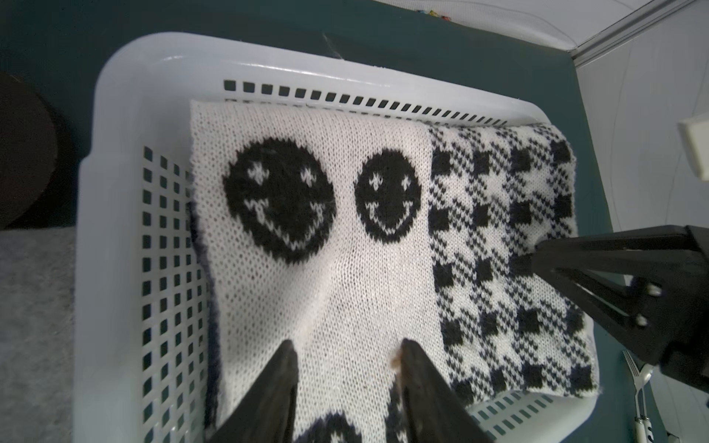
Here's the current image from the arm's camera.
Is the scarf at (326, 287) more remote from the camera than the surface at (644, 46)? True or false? False.
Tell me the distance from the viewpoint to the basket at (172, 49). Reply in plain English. That's 12.3 cm.
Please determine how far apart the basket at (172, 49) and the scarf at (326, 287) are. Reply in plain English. Best guess: 14.4 cm.
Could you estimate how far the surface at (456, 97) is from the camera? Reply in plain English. 19.8 cm, roughly.
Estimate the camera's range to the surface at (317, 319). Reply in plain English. It's roughly 14.7 cm from the lens.
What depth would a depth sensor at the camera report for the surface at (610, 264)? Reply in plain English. That's 15.3 cm.
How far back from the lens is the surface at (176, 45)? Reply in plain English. Depth: 12.4 cm.
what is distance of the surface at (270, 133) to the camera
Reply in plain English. That's 14.5 cm.
